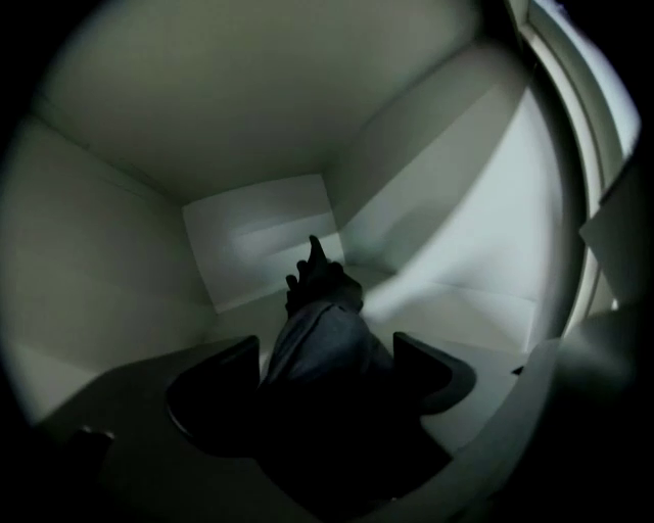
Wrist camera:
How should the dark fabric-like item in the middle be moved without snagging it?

Hold it gently but firmly around its body and keep it clear of the compartment walls.

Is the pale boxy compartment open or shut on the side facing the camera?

It is open on the side facing the camera.

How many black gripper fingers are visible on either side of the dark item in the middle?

Two

Estimate the distance from the camera to the open beige metal locker at (261,234). Report lengths in centimetres. Round it. Write numbers in words.

Twenty-nine centimetres

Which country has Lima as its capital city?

Peru

